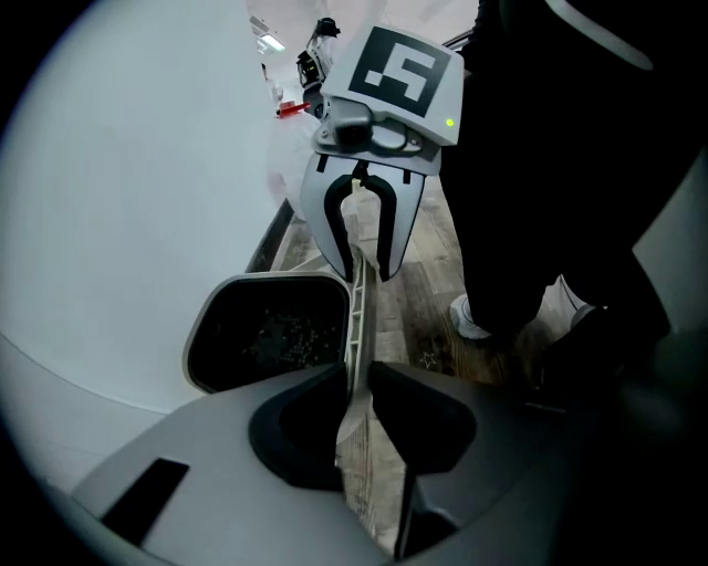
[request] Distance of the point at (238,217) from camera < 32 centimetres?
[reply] No.
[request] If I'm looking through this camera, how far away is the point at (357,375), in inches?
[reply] 3.9 inches.
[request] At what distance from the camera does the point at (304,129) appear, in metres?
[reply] 0.476 metres.
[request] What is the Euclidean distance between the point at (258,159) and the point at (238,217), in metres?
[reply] 0.312 metres.
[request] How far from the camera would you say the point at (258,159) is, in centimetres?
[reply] 54.4 centimetres.
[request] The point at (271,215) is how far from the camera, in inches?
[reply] 26.0 inches.
